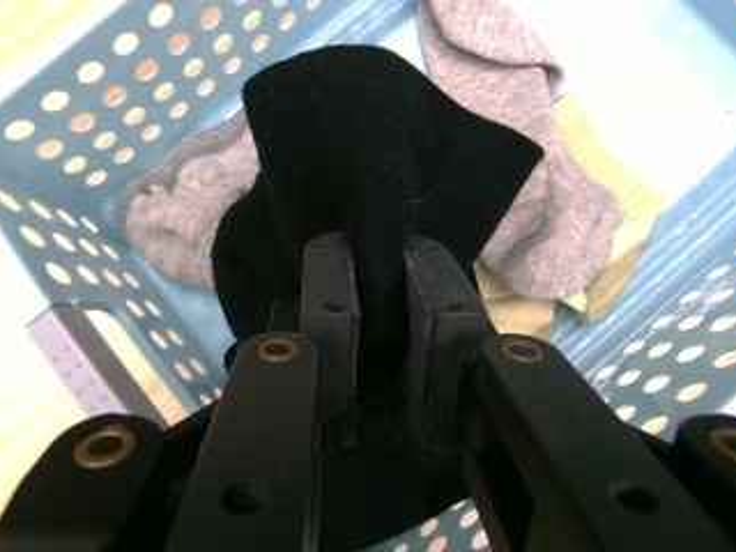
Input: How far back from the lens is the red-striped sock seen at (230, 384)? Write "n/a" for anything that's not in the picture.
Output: n/a
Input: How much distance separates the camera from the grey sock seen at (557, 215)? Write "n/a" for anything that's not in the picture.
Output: 20.0 cm.
